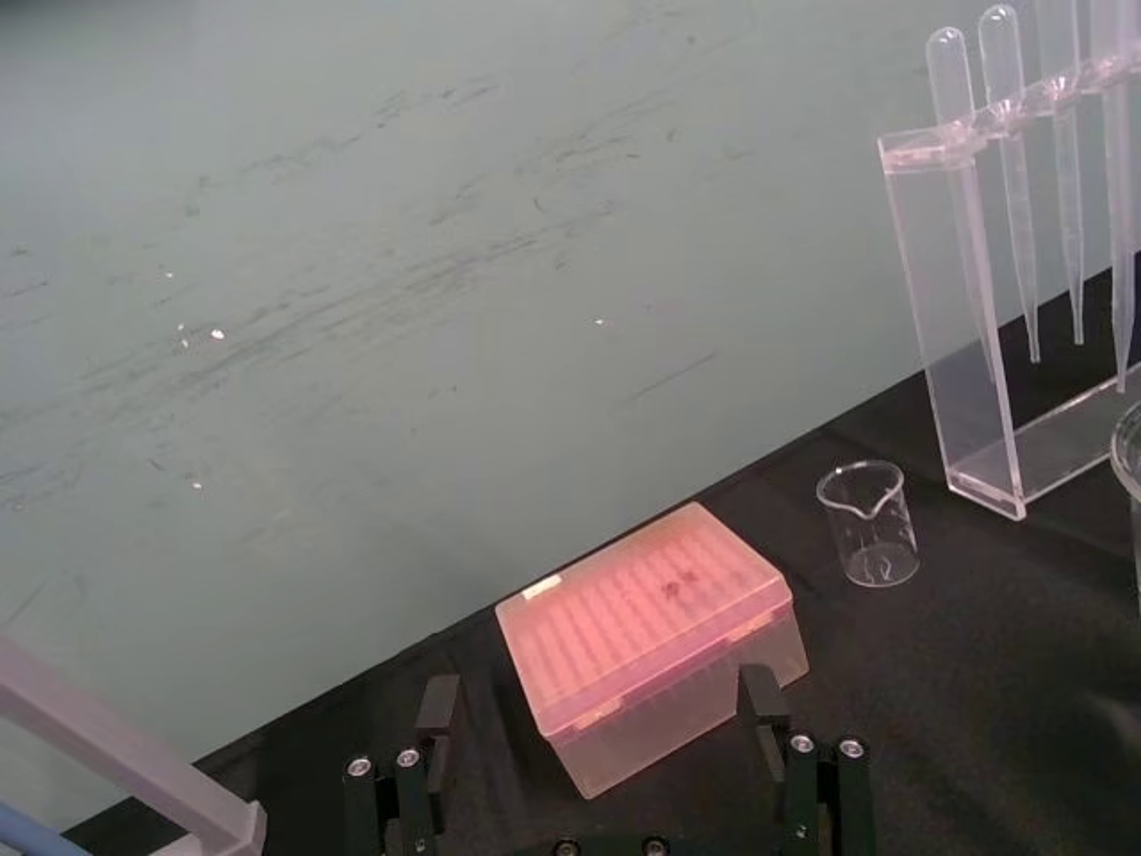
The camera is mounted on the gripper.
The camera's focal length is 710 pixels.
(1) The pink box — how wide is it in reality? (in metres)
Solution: 0.115 meters
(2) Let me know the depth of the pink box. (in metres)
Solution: 0.297 meters
